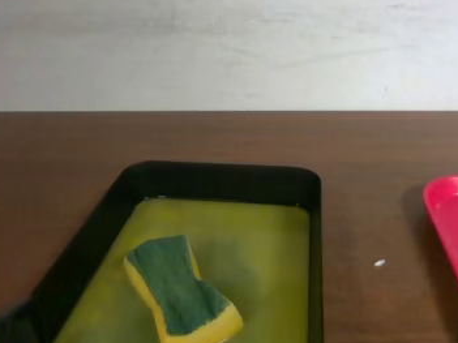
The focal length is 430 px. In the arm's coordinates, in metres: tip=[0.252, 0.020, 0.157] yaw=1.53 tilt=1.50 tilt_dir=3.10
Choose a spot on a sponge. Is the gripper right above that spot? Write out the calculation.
Sponge: pixel (179, 298)
Spot straight below the gripper: below the picture
Gap right in the picture ≈ -0.053 m
Gap up in the picture ≈ 0.134 m
Picture right, in the arm's axes = (cos(yaw), sin(yaw)) = (cos(1.53), sin(1.53)) = (0.041, 0.999)
Picture up, in the arm's axes = (-sin(yaw), cos(yaw)) = (-0.999, 0.041)
Move = gap right × picture right + gap up × picture up = -0.053 × (0.041, 0.999) + 0.134 × (-0.999, 0.041) = (-0.136, -0.047) m
Goal = tip + move = (0.252, 0.020) + (-0.136, -0.047) = (0.116, -0.027) m
Length of the move = √((-0.136)² + (-0.047)²) = 0.144 m
Lined up (within 0.02 m)? 0.144 ≥ 0.02, so no
